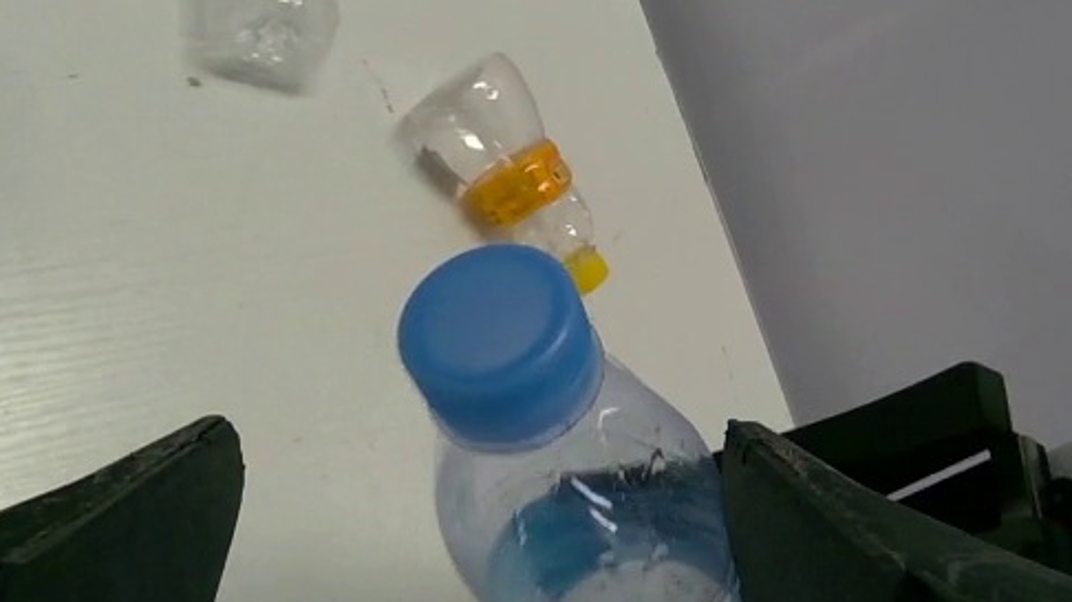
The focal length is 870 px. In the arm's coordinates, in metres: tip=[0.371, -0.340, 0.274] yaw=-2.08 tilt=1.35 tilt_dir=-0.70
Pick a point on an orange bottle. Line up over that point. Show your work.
Orange bottle: at (515, 168)
Spot straight below the gripper: (72, 580)
Gap right in the picture ≈ 0.170 m
Gap up in the picture ≈ 0.229 m
Picture right, in the arm's axes = (cos(yaw), sin(yaw)) = (cos(-2.08), sin(-2.08)) = (-0.487, -0.873)
Picture up, in the arm's axes = (-sin(yaw), cos(yaw)) = (0.873, -0.487)
Move = gap right * picture right + gap up * picture up = 0.170 * (-0.487, -0.873) + 0.229 * (0.873, -0.487) = (0.117, -0.260) m
New position = tip + move = (0.371, -0.340) + (0.117, -0.260) = (0.488, -0.600) m
Length of the move = sqrt(0.117^2 + (-0.260)^2) = 0.285 m
Already lined up (within 0.02 m)? 0.285 >= 0.02, so no
